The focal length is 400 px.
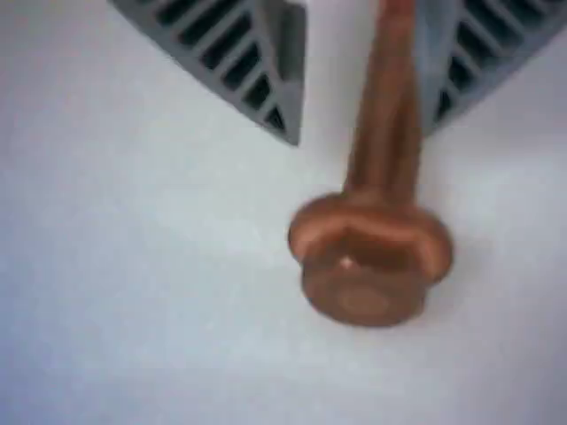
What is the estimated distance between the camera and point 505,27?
6.0 centimetres

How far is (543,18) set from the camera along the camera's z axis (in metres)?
0.06

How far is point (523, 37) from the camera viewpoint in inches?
2.34

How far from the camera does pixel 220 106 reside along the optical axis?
0.12m

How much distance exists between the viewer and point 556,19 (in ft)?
0.19

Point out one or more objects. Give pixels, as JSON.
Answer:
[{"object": "copper bolt", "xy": [372, 257]}]

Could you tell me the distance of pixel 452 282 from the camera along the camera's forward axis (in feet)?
0.54

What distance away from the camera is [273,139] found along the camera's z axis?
5.10 inches

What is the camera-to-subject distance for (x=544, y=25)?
0.06m
